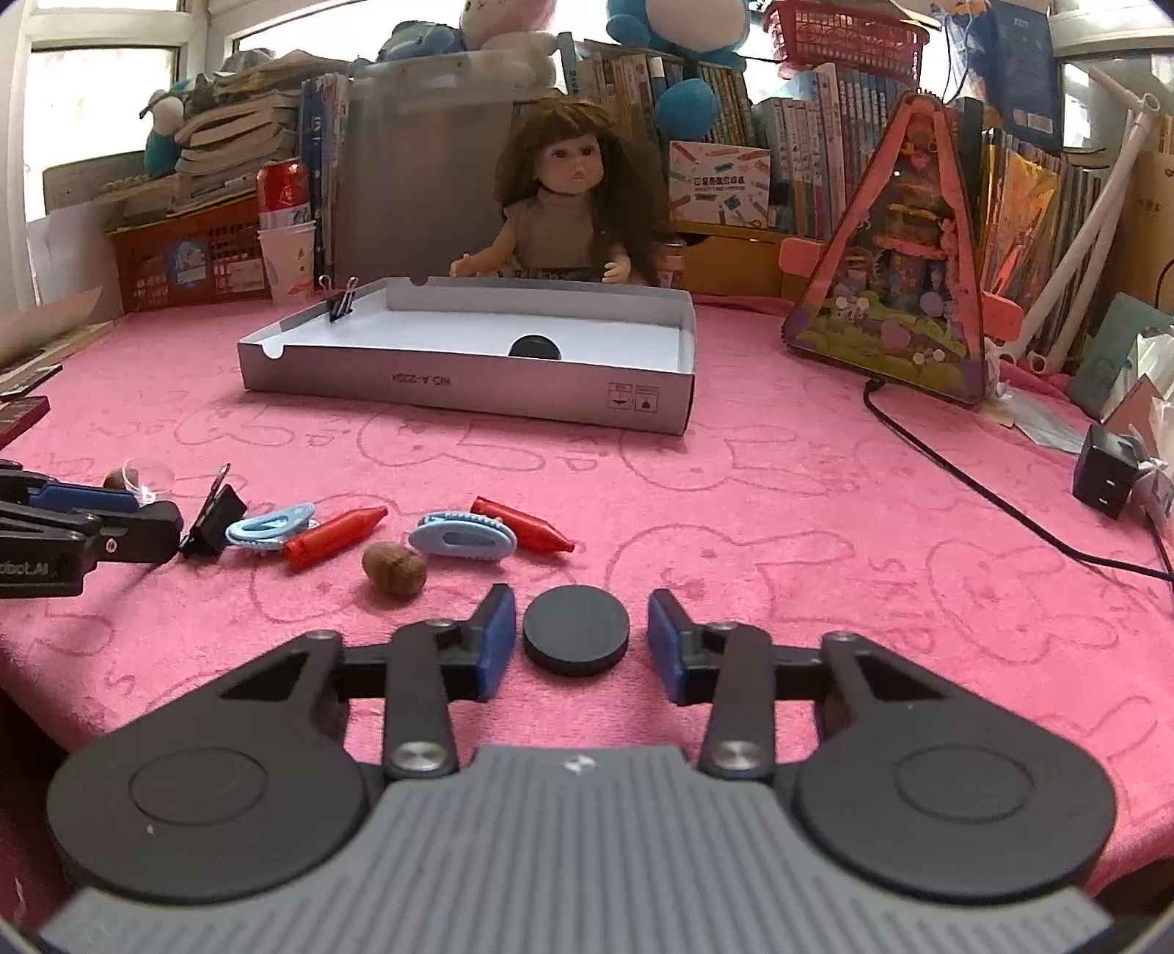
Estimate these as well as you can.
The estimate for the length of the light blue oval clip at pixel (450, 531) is 3.8 centimeters.
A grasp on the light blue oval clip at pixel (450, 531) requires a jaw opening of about 1.6 centimeters.
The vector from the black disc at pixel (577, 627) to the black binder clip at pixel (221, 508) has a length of 15.8 centimeters.
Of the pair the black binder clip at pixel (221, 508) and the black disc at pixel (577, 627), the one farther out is the black binder clip.
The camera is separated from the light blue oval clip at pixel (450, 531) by 19.2 centimeters.
